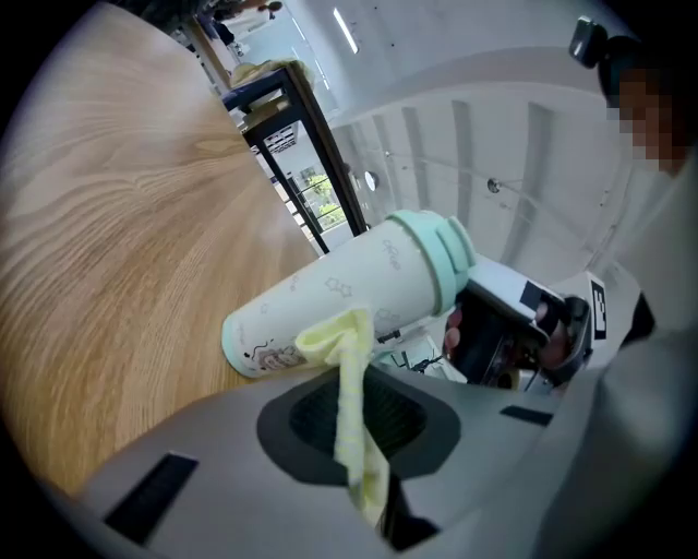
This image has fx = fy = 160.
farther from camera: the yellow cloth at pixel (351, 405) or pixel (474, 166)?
pixel (474, 166)

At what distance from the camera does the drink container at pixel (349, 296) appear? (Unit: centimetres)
9.9 centimetres

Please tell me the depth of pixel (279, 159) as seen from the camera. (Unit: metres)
4.848 metres

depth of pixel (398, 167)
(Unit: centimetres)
431.0 centimetres

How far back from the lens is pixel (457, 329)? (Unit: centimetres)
12.5 centimetres

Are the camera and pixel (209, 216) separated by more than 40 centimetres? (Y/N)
N

